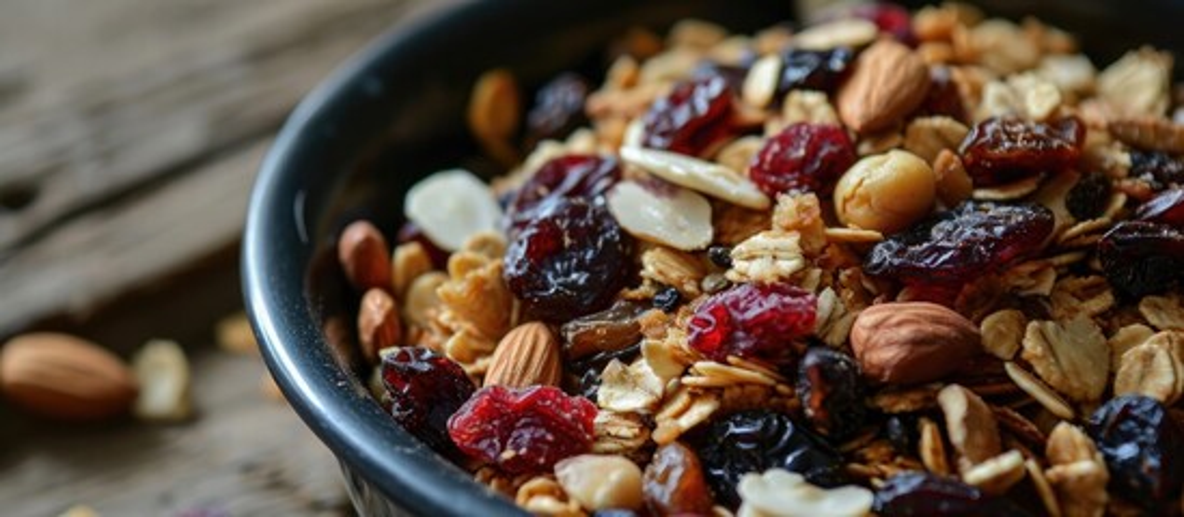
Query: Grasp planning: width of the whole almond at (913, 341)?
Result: Around 10mm, I'd say.
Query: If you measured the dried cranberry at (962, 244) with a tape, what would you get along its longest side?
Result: around 24mm
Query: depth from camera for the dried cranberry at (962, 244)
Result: Around 270mm.
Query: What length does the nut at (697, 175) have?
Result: Probably 22mm.
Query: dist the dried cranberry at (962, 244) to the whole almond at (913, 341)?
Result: The distance is about 18mm.
